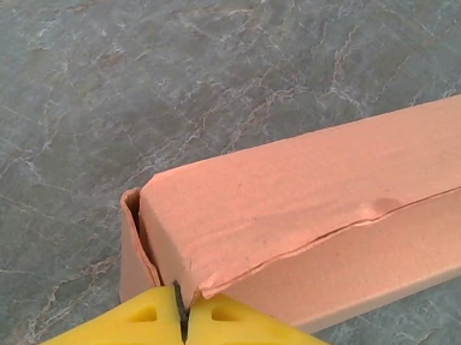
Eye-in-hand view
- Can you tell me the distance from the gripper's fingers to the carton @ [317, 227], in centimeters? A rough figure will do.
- About 3 cm.
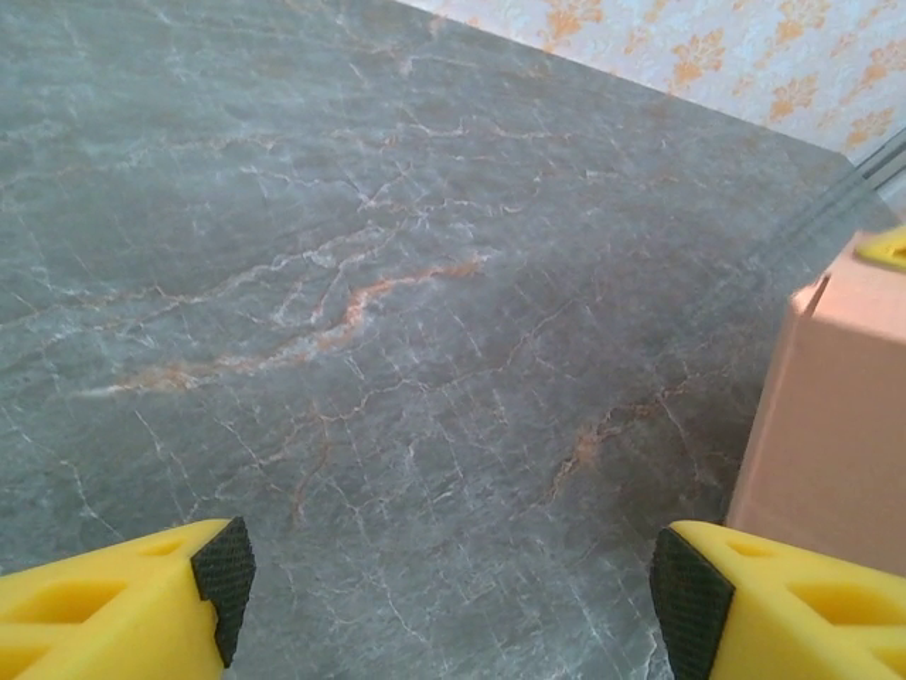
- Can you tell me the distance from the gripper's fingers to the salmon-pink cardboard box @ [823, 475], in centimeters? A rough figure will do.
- About 10 cm.
